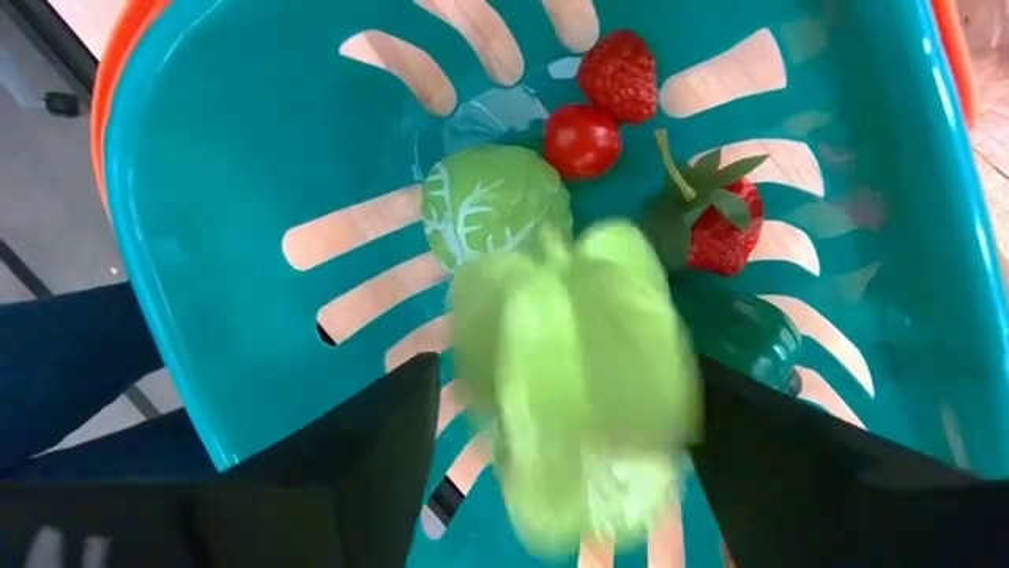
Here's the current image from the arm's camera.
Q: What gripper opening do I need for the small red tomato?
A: 2.4 cm.
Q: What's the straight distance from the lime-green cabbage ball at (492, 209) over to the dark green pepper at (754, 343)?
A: 8.5 cm.
